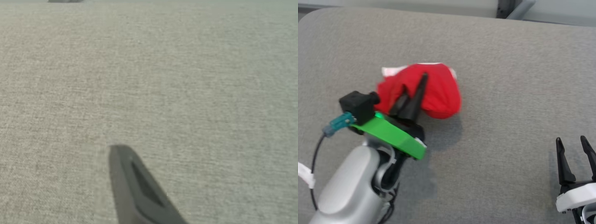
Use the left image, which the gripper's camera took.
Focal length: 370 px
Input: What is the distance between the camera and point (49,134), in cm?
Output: 19.3
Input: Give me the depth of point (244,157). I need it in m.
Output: 0.199
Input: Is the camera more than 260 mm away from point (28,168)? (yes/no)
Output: No.
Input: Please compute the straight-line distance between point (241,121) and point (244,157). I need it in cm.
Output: 2.7
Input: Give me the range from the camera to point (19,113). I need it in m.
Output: 0.203
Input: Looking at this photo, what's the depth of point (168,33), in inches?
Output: 11.8
